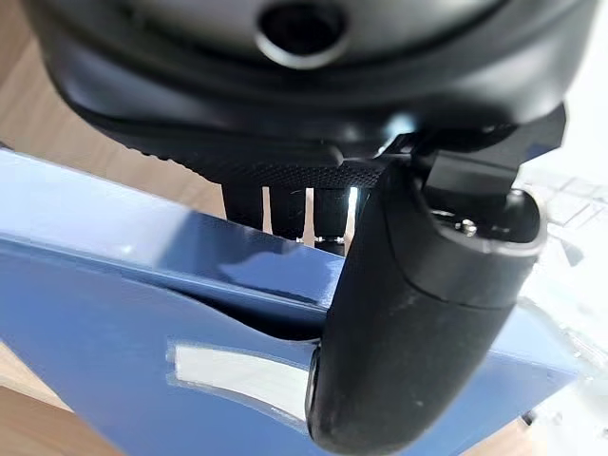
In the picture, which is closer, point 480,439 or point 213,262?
point 213,262

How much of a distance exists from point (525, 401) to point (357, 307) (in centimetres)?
12.3

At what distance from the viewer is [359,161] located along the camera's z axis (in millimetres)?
77

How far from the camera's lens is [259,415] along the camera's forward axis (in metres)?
0.134

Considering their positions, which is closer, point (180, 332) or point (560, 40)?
point (560, 40)

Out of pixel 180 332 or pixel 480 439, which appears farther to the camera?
pixel 480 439

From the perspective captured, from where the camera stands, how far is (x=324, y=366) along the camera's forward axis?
84mm

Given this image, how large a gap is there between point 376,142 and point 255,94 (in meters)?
0.023

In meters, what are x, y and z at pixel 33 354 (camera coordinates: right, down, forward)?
(-0.109, 0.044, 0.109)

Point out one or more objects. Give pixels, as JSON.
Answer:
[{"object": "white label", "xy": [238, 375]}]

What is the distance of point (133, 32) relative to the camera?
0.040 meters

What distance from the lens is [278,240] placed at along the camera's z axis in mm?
111

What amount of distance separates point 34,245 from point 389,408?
4.33 inches

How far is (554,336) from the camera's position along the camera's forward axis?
128 millimetres

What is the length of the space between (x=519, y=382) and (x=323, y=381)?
0.094 meters

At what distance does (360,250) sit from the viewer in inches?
2.70

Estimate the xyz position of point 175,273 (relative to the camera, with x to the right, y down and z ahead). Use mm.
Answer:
(-42, 10, 86)

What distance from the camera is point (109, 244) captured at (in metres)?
0.087
